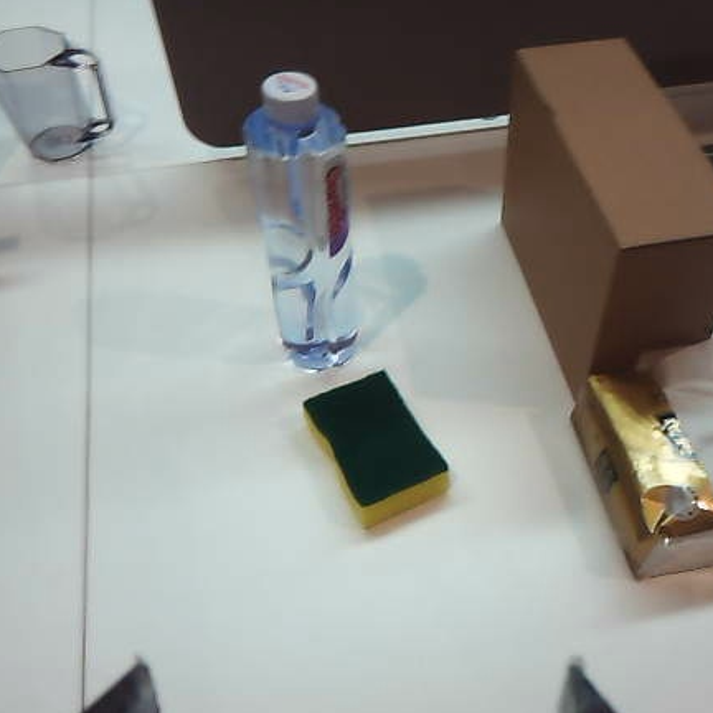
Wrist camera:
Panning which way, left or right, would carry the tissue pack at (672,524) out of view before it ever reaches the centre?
left
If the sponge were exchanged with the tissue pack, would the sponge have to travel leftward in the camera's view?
no
